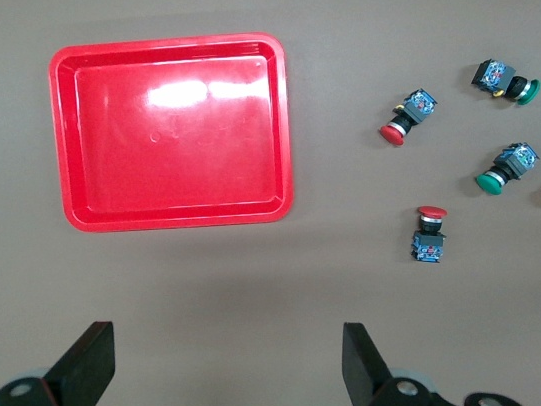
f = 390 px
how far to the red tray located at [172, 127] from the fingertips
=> ~0.444 m.
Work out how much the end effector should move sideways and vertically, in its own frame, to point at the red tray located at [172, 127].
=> Left by 0.110 m, up by 0.110 m.
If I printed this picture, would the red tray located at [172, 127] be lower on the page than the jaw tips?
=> No.
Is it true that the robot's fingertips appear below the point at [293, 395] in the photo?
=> No.
